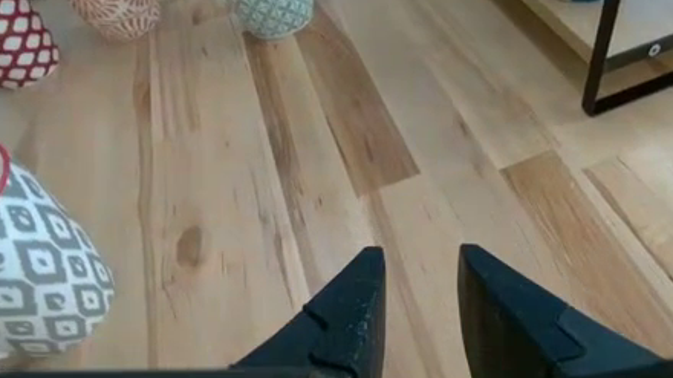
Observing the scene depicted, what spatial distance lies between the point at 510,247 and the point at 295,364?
0.23m

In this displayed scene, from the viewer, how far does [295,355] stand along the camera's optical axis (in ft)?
0.20

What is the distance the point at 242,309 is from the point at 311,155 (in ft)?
0.38

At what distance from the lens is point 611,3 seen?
245mm

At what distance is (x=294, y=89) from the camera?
395 mm

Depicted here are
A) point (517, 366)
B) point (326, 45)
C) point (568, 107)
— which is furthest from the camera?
point (326, 45)

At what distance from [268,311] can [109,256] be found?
0.404ft

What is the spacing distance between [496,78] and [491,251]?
0.14 metres

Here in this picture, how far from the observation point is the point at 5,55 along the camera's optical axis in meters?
0.45

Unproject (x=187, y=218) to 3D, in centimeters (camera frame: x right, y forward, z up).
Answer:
(-9.8, 33.8, -1.9)

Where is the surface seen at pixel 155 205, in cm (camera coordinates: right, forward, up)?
(-12.4, 35.1, -1.1)

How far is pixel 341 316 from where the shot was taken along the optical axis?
0.07 m

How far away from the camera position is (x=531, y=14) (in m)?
0.39

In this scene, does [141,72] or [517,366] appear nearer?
[517,366]

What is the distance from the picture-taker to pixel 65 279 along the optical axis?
267 millimetres

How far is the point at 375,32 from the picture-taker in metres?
0.42

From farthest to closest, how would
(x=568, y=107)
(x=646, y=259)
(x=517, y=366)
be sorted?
(x=568, y=107) → (x=646, y=259) → (x=517, y=366)

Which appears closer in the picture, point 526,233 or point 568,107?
point 526,233

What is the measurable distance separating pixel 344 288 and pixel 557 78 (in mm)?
312

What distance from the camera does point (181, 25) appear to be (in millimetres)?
496

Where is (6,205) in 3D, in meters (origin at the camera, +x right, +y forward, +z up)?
(-0.146, 0.232, -0.007)

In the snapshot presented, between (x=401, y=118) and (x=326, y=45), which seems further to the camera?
(x=326, y=45)

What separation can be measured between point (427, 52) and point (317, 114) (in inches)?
3.99
